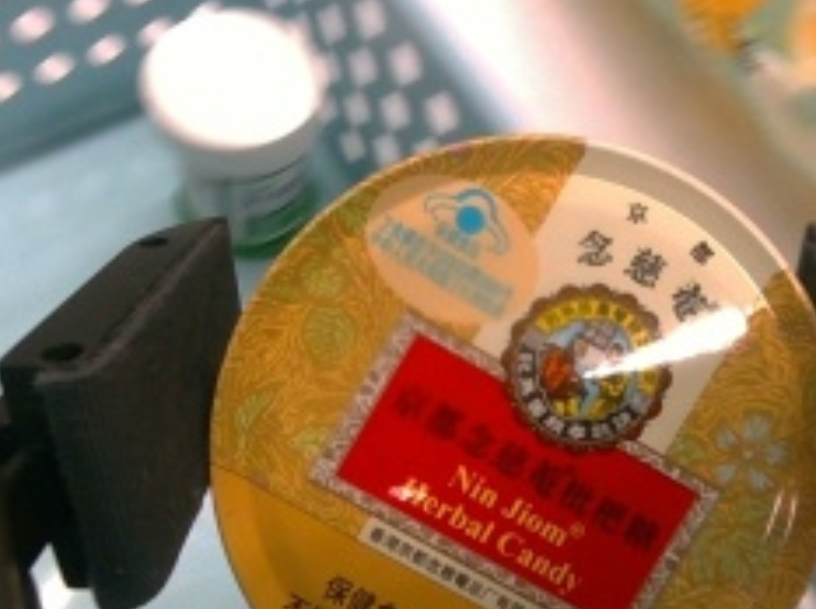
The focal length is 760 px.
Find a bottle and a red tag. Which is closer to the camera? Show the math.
Bottle: at (232, 68), depth ≈ 17.7 cm
Red tag: at (569, 516), depth ≈ 7.7 cm
Compare the depths: 7.7 < 17.7
Closer: red tag
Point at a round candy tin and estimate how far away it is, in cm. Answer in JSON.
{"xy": [530, 435], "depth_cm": 7.6}
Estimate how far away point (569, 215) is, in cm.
7.5
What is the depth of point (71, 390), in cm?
6.5
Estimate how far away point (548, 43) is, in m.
0.269
